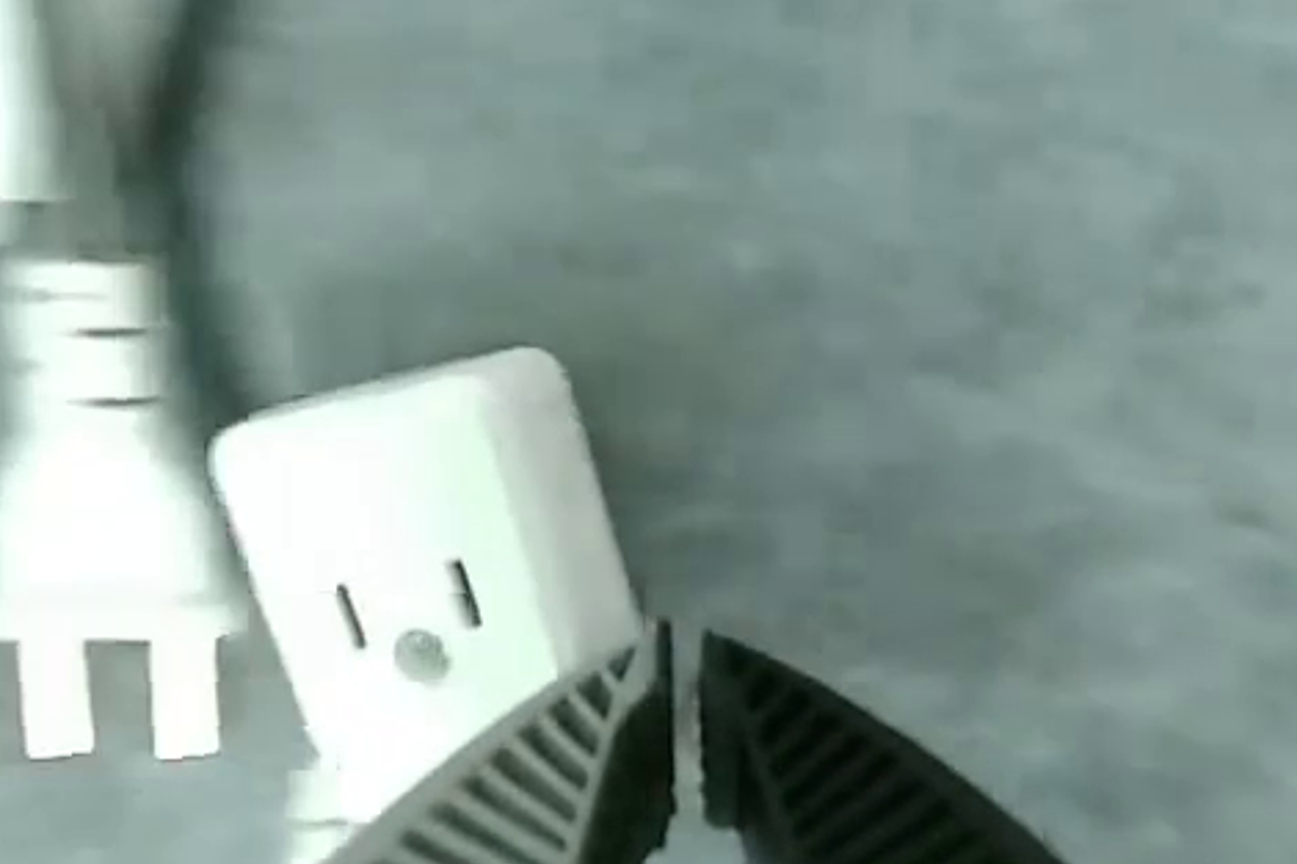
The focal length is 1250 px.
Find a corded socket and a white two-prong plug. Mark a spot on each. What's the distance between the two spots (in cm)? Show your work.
Corded socket: pixel (420, 523), depth ≈ 11.8 cm
White two-prong plug: pixel (100, 528), depth ≈ 12.4 cm
Gap in the image plane ≈ 3.3 cm
Depth gap = 12.4 − 11.8 = 0.6 cm
Total distance = √(gap in the image plane² + depth gap²) = √(3.3² + 0.6²) = 3.4 cm
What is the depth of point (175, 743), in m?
0.131
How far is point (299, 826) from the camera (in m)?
0.133
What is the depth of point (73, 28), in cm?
11.4
